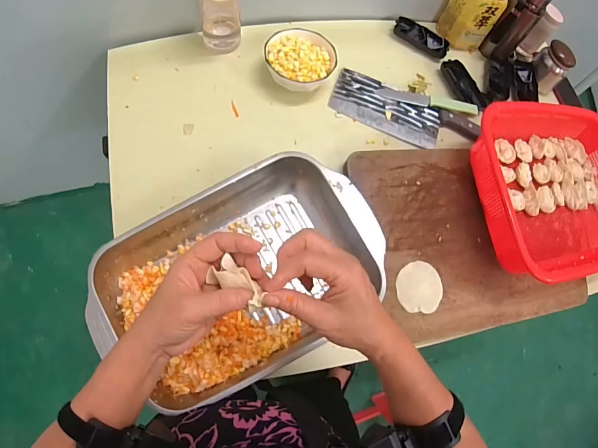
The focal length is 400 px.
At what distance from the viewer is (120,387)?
28.9cm

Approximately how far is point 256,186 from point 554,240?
0.519 m

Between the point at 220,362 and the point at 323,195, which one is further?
the point at 323,195

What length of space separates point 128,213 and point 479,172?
1.767ft

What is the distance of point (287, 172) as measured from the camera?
569 mm

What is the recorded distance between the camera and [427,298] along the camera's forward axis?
0.552 metres

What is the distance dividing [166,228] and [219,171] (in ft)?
0.422

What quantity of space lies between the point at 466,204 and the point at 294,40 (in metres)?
0.378

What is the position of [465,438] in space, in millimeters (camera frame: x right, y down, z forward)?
(164, 192, 314)

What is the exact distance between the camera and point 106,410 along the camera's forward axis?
11.17 inches

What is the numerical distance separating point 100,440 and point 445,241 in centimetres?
51.7

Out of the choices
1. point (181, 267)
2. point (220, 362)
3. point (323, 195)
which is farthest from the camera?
point (323, 195)

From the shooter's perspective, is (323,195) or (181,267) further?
(323,195)

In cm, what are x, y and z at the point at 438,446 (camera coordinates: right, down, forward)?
(13.5, 19.5, 31.0)

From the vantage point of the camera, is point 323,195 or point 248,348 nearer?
point 248,348

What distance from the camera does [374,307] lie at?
30.7 centimetres

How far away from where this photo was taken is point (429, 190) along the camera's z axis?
0.600 meters

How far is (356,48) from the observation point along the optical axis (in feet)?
2.264

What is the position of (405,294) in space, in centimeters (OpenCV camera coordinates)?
(15.2, 9.6, 55.0)

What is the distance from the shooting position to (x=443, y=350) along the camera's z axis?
4.236ft

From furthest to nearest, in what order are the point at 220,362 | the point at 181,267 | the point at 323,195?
the point at 323,195 > the point at 220,362 > the point at 181,267

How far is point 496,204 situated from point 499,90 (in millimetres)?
313

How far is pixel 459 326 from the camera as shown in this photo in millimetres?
548
